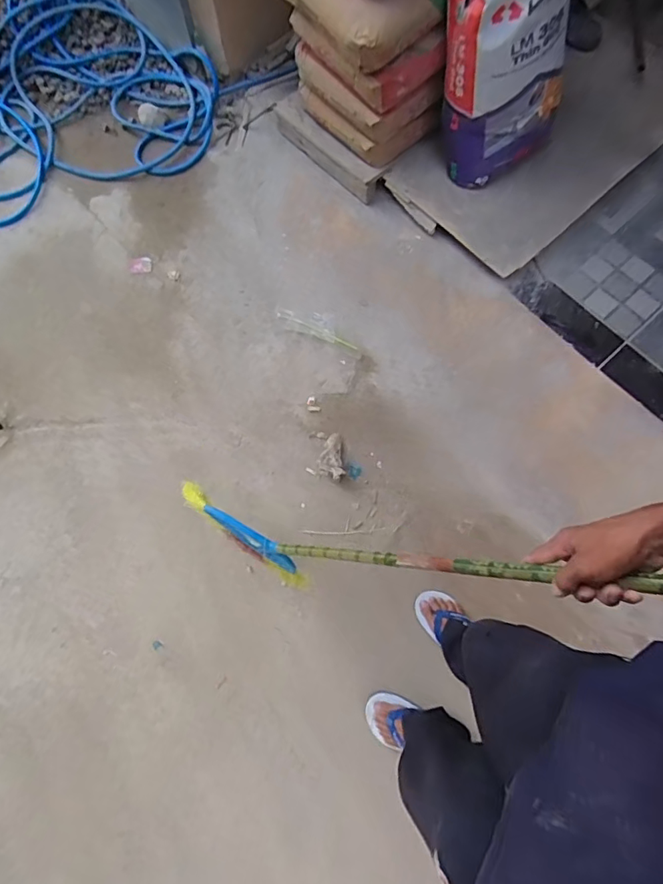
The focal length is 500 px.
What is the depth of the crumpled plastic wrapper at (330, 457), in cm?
139.4
